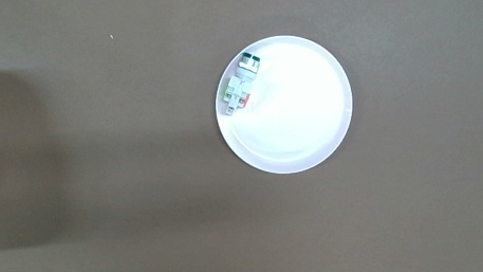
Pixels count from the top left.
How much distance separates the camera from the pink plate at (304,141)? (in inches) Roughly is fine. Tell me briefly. The pink plate at (304,141) has a depth from the camera of 23 in.
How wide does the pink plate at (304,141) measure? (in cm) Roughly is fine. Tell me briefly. The pink plate at (304,141) has a width of 19 cm.
